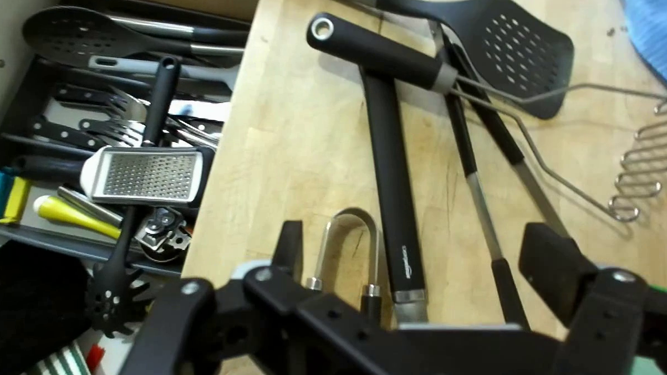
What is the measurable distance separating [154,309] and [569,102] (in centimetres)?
40.0

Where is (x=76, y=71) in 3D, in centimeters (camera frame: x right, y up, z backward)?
(-32.9, 14.9, -52.4)

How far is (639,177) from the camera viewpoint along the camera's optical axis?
0.363m

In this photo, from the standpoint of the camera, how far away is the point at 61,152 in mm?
489

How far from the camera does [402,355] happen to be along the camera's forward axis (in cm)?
7.5

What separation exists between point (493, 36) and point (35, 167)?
52.1cm

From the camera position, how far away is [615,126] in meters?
0.376

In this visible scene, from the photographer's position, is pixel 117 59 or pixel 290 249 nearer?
pixel 290 249

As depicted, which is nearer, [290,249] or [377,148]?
[290,249]

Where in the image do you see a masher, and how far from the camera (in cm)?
(386, 52), 33.9 cm

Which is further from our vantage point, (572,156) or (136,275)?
(136,275)

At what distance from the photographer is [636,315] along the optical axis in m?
0.091

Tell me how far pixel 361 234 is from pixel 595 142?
0.762ft

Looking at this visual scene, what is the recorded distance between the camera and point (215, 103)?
54.1cm

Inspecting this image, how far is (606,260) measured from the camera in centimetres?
34.3

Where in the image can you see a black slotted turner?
(508,52)

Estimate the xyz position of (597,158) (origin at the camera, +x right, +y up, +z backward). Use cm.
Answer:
(23.8, 2.6, -36.6)

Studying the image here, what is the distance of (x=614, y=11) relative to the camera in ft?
1.339

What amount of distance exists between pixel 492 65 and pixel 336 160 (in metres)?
0.167
